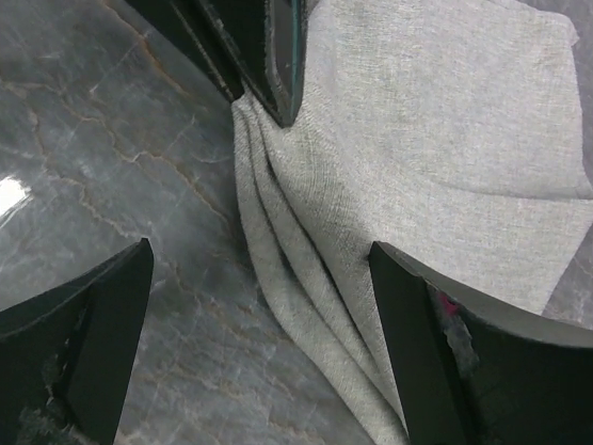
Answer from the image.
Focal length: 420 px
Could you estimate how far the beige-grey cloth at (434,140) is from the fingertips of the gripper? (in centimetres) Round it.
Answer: Close to 16 centimetres.
